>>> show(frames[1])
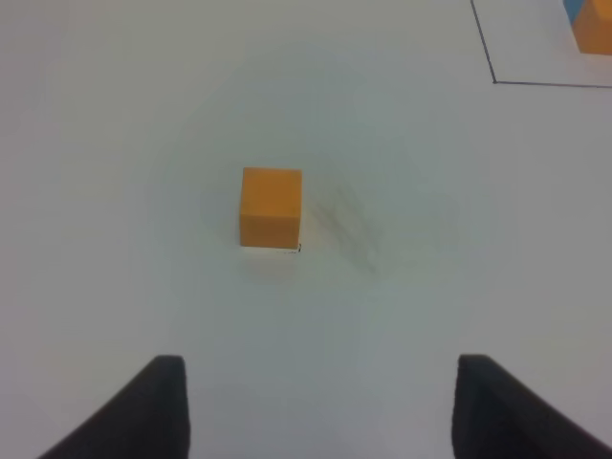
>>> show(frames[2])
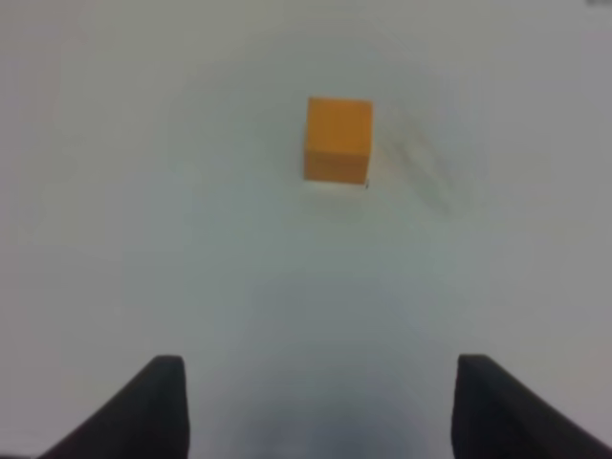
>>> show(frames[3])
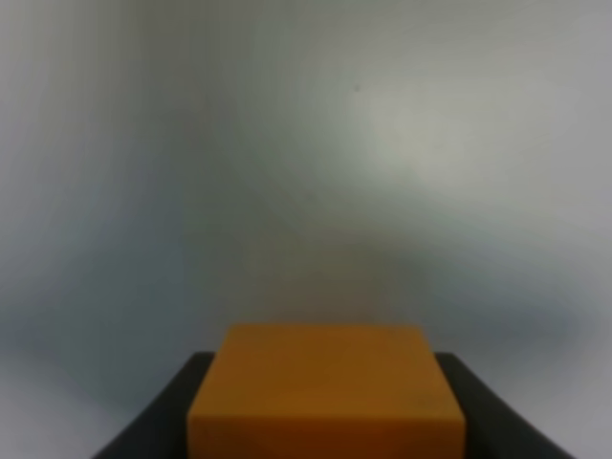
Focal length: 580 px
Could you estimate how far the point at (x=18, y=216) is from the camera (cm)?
14.2 cm
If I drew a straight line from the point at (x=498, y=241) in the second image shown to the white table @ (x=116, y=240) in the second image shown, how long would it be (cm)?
18.8 cm
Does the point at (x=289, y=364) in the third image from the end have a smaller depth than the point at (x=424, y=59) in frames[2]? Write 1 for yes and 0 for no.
1
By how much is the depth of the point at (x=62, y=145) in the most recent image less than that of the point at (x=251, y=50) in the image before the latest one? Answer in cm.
20.0 cm
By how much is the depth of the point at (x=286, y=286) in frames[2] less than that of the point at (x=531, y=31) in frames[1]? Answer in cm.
15.4 cm
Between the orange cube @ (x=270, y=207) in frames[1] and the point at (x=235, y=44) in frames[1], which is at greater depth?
The point at (x=235, y=44) in frames[1]
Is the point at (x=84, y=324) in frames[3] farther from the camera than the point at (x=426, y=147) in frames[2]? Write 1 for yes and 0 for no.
0
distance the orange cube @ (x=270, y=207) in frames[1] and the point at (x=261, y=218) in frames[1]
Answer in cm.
0.7 cm
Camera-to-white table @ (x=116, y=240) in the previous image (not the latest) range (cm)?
28.8 cm
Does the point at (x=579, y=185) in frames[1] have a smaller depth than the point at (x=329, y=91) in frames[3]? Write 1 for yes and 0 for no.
0
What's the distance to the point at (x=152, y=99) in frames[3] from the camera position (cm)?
13.3 cm
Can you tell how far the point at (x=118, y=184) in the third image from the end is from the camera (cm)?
34.0 cm
